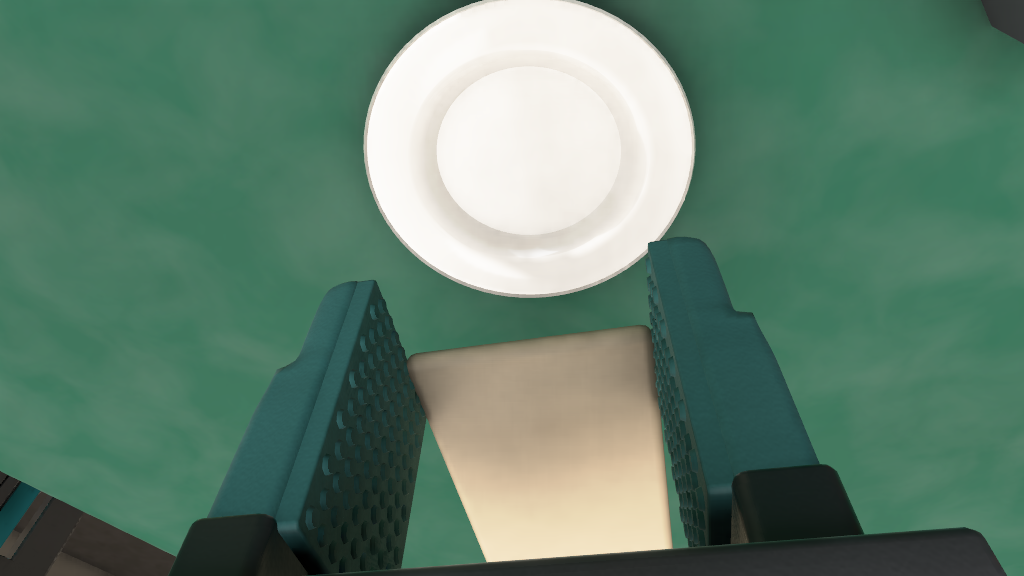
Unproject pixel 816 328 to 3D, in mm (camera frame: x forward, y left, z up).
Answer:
(300, -140, -19)

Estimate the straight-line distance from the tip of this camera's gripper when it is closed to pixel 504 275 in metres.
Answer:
0.141

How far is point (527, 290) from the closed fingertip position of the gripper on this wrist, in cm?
14.4

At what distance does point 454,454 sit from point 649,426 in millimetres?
44

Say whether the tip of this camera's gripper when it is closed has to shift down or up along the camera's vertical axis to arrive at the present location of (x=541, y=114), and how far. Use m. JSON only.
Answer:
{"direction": "up", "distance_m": 0.072}

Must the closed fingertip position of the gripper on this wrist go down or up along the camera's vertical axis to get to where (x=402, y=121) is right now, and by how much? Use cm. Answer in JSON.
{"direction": "up", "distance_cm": 6.8}

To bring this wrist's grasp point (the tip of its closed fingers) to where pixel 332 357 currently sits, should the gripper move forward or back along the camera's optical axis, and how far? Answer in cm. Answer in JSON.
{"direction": "back", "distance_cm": 2.4}

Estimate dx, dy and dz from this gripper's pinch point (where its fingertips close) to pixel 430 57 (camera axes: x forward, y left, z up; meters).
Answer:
(0.086, 0.030, 0.086)

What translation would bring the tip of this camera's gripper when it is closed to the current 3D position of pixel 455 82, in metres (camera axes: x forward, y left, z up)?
(0.094, 0.022, 0.080)

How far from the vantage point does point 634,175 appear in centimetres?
24.4

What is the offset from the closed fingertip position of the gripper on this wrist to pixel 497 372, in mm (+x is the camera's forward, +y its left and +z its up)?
(0, 6, -7)

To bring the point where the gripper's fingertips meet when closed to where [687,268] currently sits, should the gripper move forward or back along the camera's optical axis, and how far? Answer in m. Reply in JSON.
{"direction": "back", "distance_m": 0.024}

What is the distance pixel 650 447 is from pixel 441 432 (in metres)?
0.046

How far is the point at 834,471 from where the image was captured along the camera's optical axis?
73 millimetres

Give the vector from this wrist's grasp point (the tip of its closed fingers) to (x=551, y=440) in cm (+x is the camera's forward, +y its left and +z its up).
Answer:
(1.2, -0.6, -2.4)

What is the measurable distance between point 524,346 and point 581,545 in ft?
0.228

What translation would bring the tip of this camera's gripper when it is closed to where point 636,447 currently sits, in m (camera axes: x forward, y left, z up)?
(0.013, -0.025, -0.026)

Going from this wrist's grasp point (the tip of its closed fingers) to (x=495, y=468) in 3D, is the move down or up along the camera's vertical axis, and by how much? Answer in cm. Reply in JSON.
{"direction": "down", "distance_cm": 3.2}

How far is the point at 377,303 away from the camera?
0.122 m

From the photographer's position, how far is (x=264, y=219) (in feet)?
0.899
